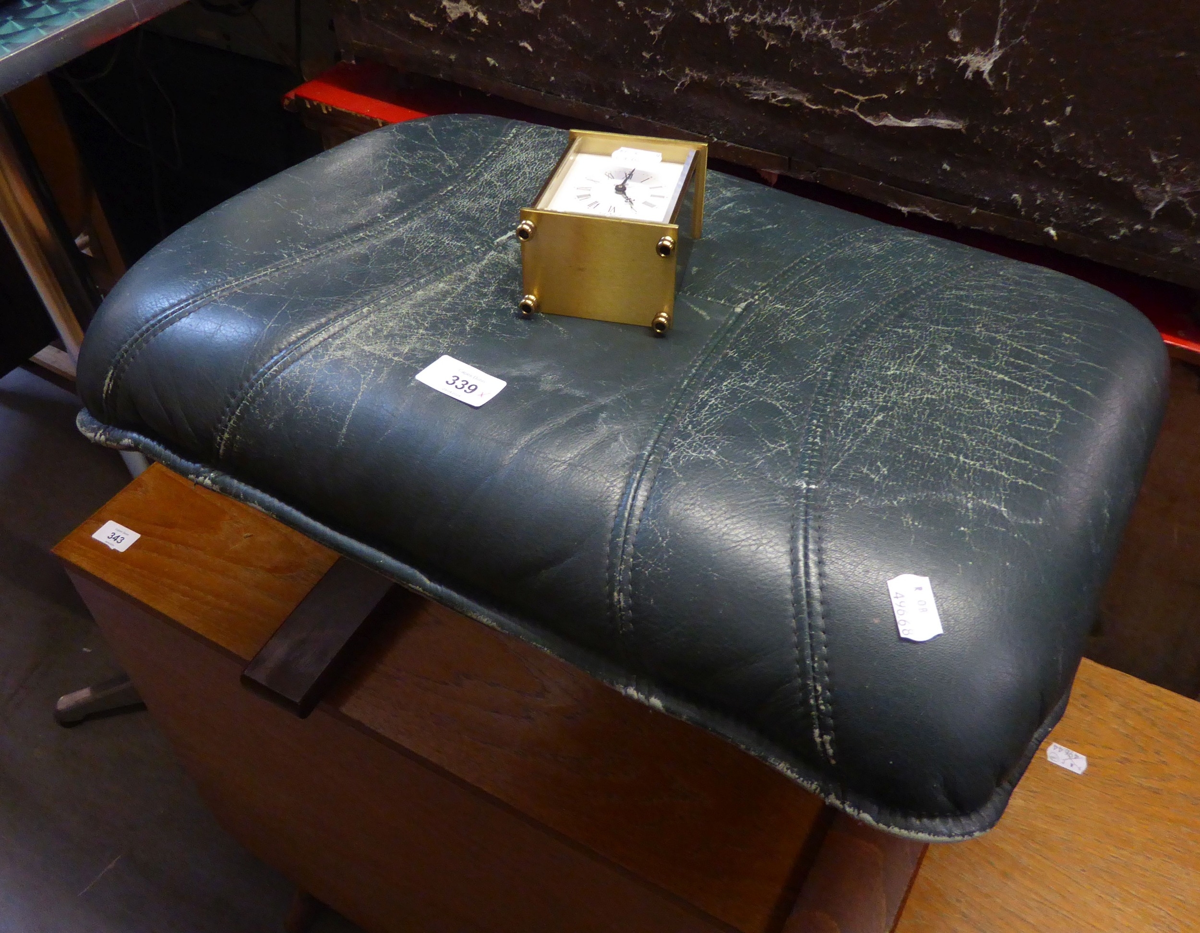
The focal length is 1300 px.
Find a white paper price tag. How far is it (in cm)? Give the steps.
Pixel: (461, 382)
Endpoints: (421, 370), (498, 392)
Apparent size = sqrt((498 - 421)^2 + (392 - 370)^2) = 80 px
Actual size ≈ 4.2 cm
Distance = focal length * actual size / apparent size = 1300 * 4.2 / 80 = 68.2 cm
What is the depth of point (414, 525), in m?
0.659
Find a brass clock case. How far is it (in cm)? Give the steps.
Pixel: (607, 245)
Endpoints: (531, 314), (701, 144)
Apparent size = sqrt((701 - 531)^2 + (314 - 144)^2) = 240 px
Actual size ≈ 13.1 cm
Distance = focal length * actual size / apparent size = 1300 * 13.1 / 240 = 71.0 cm
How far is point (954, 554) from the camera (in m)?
0.597
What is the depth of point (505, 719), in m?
0.842
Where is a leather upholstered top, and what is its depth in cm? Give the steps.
Pixel: (667, 452)
Endpoints: (113, 293), (1104, 578)
Apparent size = sqrt((1104 - 113)^2 + (578 - 293)^2) = 1031 px
Actual size ≈ 52.9 cm
Distance = focal length * actual size / apparent size = 1300 * 52.9 / 1031 = 66.7 cm
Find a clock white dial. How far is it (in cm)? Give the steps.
Pixel: (617, 188)
Endpoints: (558, 187), (675, 191)
Apparent size = sqrt((675 - 558)^2 + (191 - 187)^2) = 117 px
Actual size ≈ 6.7 cm
Distance = focal length * actual size / apparent size = 1300 * 6.7 / 117 = 74.4 cm
